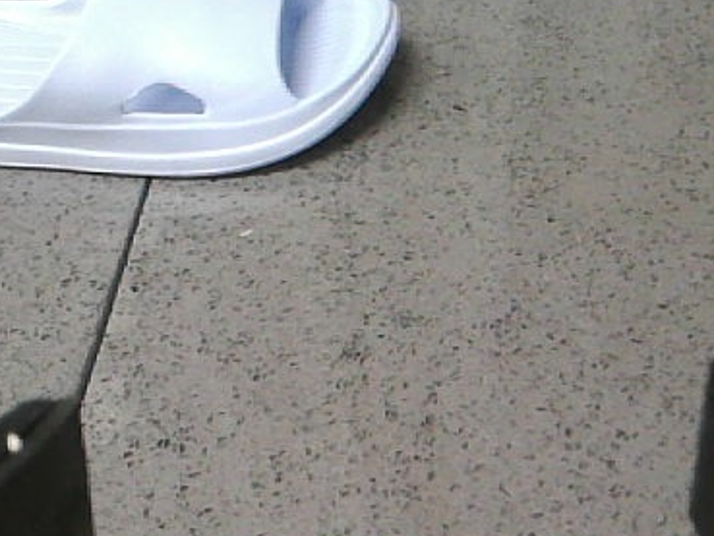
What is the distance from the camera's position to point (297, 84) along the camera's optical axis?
14.72 inches

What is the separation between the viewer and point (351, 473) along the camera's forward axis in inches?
11.07

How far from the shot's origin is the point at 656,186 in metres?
0.354

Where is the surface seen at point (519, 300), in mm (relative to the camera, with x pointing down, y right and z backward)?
(11, 55, -321)

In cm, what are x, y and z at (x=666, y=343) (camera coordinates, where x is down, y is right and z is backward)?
(2.4, 9.8, -30.5)

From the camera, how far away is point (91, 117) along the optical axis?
36.1 cm

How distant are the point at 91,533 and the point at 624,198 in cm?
27.0

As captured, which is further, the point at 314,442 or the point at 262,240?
the point at 262,240

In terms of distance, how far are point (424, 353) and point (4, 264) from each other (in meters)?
0.157

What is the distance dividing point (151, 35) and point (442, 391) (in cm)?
17.6

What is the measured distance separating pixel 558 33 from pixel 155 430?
0.835 ft

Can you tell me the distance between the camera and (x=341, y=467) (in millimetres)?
283

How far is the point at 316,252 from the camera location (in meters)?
0.343

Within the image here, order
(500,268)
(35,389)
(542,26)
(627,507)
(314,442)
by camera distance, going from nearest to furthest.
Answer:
(627,507) < (314,442) < (35,389) < (500,268) < (542,26)

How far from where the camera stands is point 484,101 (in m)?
0.396

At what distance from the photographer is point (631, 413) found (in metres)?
0.289

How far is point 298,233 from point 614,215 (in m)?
0.115

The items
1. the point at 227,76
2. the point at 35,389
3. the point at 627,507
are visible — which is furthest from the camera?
the point at 227,76

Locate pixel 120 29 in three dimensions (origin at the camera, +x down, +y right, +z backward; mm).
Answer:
(-91, -90, -360)

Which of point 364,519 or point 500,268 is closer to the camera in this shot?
point 364,519

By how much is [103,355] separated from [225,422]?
5.2 centimetres

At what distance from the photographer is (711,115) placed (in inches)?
14.98
